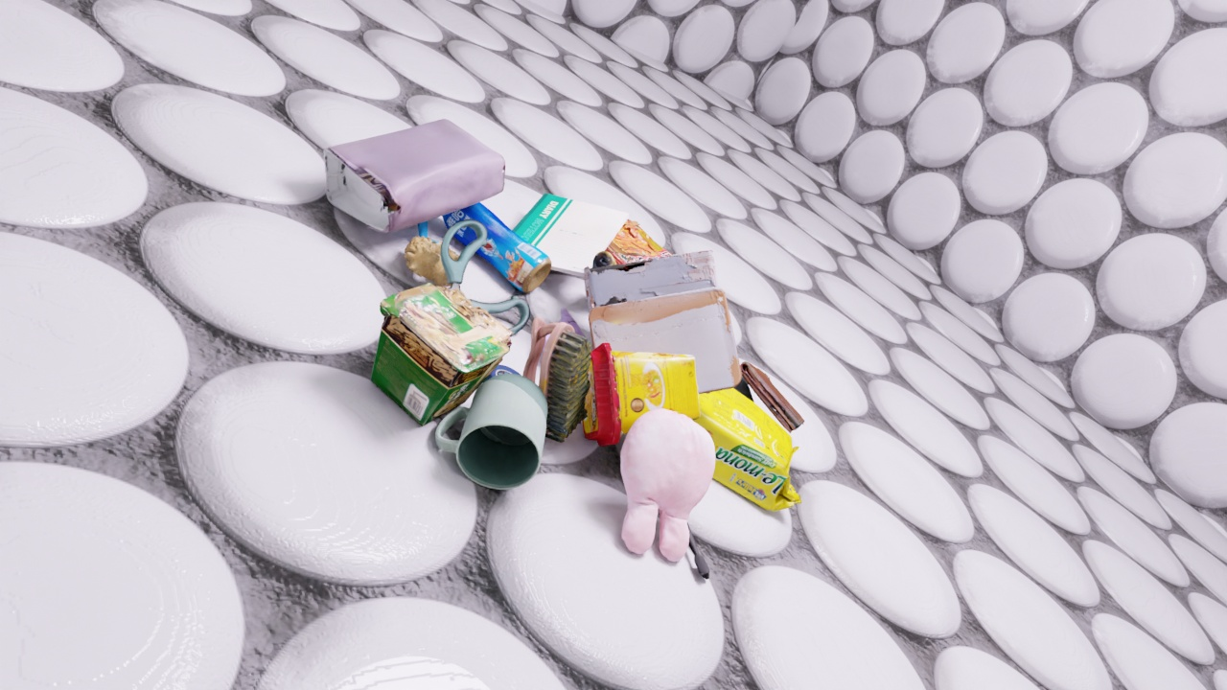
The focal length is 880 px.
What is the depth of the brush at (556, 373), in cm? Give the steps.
Opposite edges: (563, 322), (548, 438)
Actual size across the line of sight ≈ 13.0 cm
Size in the image = √((563 - 548)² + (438 - 322)²) = 117 px
Depth = focal length × actual size / size in the image = 880 × 13.0 / 117 = 97.8 cm
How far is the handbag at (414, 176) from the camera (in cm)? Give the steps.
Opposite edges: (327, 197), (500, 155)
Actual size across the line of sight ≈ 24.0 cm
Size in the image = √((500 - 327)² + (197 - 155)²) = 178 px
Depth = focal length × actual size / size in the image = 880 × 24.0 / 178 = 118.7 cm
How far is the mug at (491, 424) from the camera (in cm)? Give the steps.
Opposite edges: (461, 471), (542, 393)
Actual size across the line of sight ≈ 11.7 cm
Size in the image = √((542 - 461)² + (471 - 393)²) = 112 px
Depth = focal length × actual size / size in the image = 880 × 11.7 / 112 = 91.9 cm
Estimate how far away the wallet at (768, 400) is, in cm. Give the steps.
Opposite edges: (742, 362), (797, 428)
Actual size across the line of sight ≈ 12.8 cm
Size in the image = √((797 - 742)² + (428 - 362)²) = 86 px
Depth = focal length × actual size / size in the image = 880 × 12.8 / 86 = 131.0 cm
